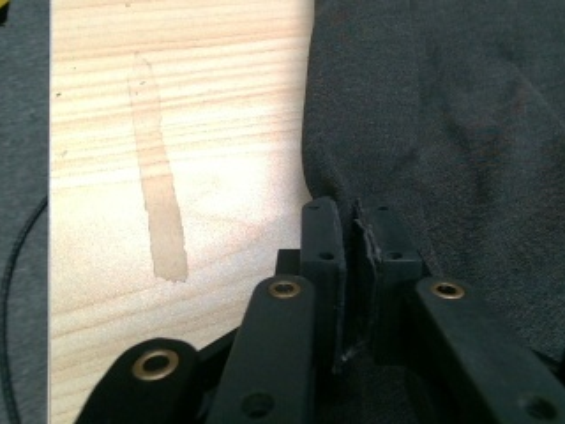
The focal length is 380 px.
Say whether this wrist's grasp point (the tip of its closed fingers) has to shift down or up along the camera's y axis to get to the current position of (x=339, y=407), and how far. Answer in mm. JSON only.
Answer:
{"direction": "down", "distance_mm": 34}

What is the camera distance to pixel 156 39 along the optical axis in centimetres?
14.9

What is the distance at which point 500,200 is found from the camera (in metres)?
0.103

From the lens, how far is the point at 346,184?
0.343 feet

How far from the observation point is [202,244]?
0.370 ft

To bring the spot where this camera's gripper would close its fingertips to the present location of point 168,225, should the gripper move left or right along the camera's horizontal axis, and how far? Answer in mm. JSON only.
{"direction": "left", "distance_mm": 52}

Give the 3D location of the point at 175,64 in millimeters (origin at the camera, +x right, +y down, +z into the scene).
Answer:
(-39, -54, 144)

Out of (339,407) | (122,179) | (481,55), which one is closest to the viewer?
(339,407)

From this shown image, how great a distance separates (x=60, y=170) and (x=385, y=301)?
0.105m

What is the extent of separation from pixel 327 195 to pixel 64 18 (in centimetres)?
12.8

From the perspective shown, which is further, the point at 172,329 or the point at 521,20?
the point at 521,20

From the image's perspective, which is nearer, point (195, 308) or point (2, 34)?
point (195, 308)

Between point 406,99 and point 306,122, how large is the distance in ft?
0.122

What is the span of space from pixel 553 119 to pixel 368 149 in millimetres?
72

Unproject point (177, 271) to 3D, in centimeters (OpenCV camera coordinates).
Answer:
(-2.9, 1.6, 10.9)

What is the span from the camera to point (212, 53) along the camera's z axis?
14.7cm

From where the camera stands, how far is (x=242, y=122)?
5.23 inches

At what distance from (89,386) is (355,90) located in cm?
11.3

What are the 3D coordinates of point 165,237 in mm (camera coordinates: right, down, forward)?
(-34, 7, 113)

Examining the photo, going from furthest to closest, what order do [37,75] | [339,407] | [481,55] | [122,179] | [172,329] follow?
1. [37,75]
2. [481,55]
3. [122,179]
4. [172,329]
5. [339,407]

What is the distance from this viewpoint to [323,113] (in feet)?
0.389

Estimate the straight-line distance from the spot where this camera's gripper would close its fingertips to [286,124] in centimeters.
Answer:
4.5

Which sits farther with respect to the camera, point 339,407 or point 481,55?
point 481,55

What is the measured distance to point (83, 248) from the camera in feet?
0.365

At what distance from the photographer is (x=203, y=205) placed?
0.118 m

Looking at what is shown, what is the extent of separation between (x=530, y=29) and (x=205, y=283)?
0.171 m

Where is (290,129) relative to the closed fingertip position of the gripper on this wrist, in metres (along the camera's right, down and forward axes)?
(-0.016, -0.035, 0.018)
